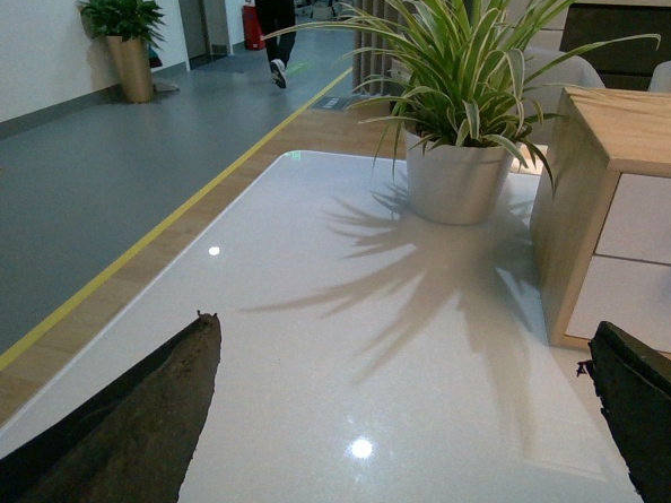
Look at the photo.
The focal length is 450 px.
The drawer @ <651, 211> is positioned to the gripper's right.
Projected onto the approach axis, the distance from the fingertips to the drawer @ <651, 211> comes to 26.1cm.
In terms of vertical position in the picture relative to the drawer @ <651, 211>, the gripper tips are further down.
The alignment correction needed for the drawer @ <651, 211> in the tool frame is 23.7cm to the right and 10.1cm down.
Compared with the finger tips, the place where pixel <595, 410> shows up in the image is lower.
